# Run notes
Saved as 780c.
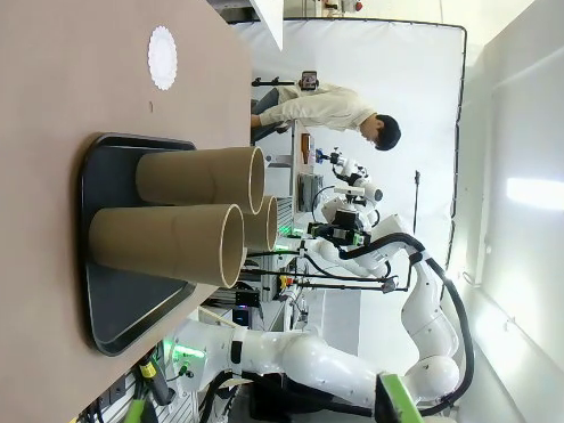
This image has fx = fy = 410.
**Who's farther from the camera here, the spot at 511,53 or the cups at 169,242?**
the spot at 511,53

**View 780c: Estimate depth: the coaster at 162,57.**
roughly 0.57 m

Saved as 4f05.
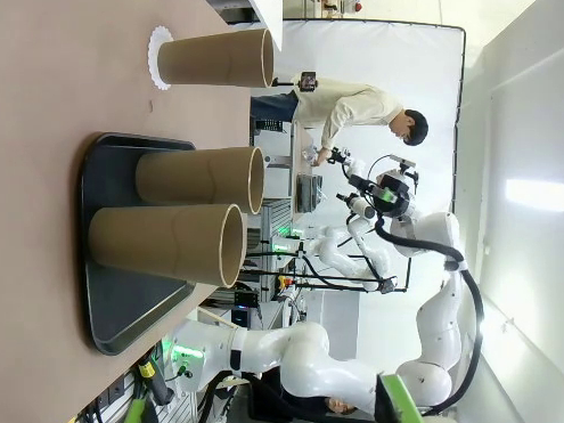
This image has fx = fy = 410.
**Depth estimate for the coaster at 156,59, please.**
roughly 0.55 m

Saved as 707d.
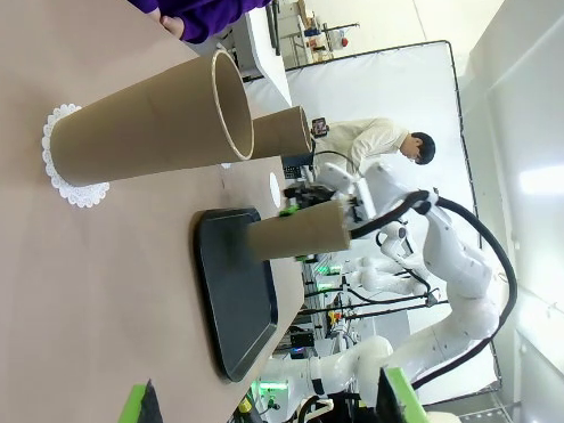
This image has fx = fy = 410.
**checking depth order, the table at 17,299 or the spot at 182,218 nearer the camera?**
the table at 17,299

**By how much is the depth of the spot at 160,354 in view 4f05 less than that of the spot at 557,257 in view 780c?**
1.39 m

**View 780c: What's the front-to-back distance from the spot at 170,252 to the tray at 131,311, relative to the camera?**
roughly 0.12 m

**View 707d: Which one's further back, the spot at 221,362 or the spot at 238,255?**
the spot at 238,255

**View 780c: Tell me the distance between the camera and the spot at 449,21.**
roughly 4.35 m

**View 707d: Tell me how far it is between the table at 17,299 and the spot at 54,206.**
roughly 0.09 m

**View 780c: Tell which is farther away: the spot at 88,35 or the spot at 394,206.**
the spot at 394,206

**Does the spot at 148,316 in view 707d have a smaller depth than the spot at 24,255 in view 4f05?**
no

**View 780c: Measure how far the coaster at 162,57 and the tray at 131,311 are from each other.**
roughly 0.37 m

